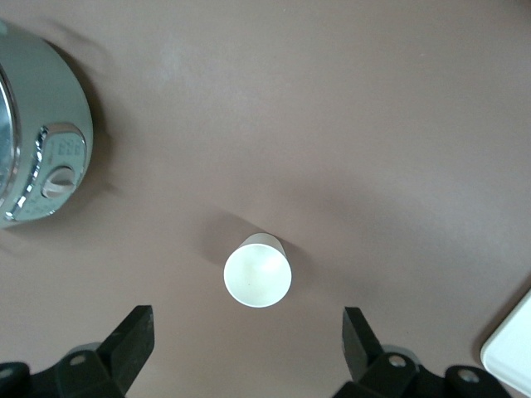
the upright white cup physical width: 80 millimetres
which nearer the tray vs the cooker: the cooker
